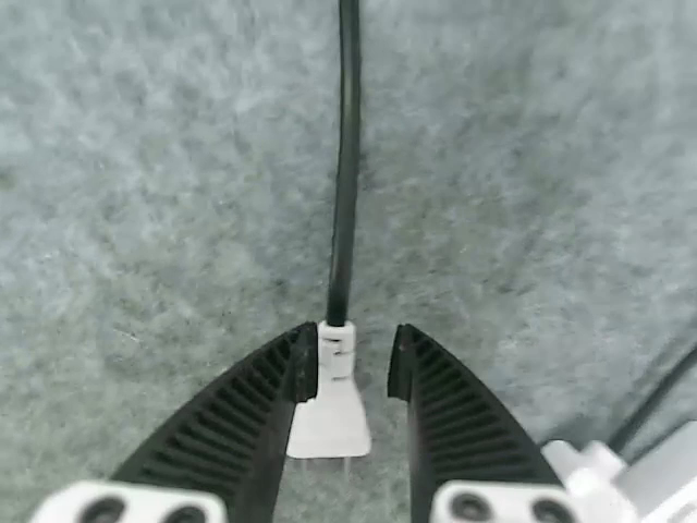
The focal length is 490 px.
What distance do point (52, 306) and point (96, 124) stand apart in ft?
0.16

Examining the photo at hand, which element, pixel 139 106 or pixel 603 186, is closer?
pixel 139 106

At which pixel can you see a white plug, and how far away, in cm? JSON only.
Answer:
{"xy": [328, 423], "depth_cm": 14.2}

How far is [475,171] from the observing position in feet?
0.47

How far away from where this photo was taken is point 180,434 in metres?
0.09

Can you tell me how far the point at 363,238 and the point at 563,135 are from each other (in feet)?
0.22

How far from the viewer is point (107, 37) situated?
0.398ft

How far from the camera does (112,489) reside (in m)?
0.07

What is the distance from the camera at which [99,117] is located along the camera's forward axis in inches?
4.89

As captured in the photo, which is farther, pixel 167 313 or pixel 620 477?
pixel 620 477

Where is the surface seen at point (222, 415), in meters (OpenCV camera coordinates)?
(-0.026, 0.030, 0.095)

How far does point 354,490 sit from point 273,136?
11.0 cm

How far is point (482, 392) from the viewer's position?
10.3 cm

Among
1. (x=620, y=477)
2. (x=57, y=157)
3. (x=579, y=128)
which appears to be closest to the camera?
(x=57, y=157)

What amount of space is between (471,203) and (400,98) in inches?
1.42

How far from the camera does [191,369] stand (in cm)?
14.0

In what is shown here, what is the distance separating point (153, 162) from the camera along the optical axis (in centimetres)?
12.8

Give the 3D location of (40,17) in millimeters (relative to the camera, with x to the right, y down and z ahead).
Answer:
(-77, -59, 118)
